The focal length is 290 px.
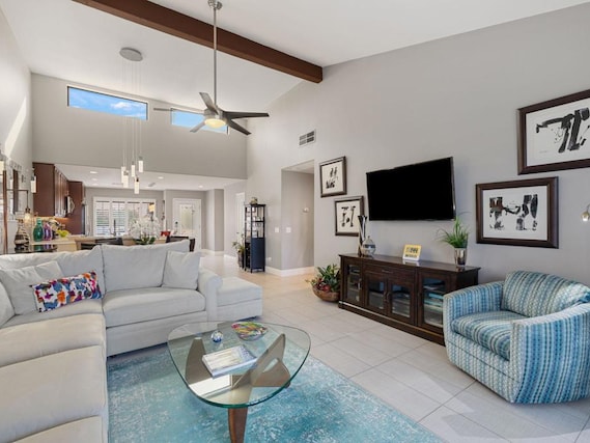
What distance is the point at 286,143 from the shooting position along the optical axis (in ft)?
20.8

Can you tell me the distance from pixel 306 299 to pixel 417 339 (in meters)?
1.94

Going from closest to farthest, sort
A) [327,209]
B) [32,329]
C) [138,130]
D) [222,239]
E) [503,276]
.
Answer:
[32,329]
[503,276]
[327,209]
[138,130]
[222,239]

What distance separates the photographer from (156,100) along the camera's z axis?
6630 mm

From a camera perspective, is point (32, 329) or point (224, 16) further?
point (224, 16)

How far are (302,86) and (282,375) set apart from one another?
5445 mm

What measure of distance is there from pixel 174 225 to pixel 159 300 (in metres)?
7.98

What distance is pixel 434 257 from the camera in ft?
11.8

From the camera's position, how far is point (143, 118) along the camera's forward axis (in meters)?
6.51

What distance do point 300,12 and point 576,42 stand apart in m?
2.68

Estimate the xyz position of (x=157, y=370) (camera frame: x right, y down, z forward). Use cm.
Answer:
(-118, 127, 251)

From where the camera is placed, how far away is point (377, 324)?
11.9 feet

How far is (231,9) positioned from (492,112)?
318 centimetres

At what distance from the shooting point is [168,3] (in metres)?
3.53

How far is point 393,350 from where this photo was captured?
9.53ft

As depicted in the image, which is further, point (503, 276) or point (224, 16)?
point (224, 16)

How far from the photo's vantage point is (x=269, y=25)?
3.80 meters

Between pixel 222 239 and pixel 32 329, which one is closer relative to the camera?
pixel 32 329

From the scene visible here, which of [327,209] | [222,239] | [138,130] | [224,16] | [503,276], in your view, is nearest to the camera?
[503,276]

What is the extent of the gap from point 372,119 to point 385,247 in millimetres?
1898

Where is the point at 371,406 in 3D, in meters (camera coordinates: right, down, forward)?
(0.53, 1.28, 2.03)

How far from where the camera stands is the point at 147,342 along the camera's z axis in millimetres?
2875

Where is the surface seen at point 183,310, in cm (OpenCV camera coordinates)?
(-116, 93, 306)
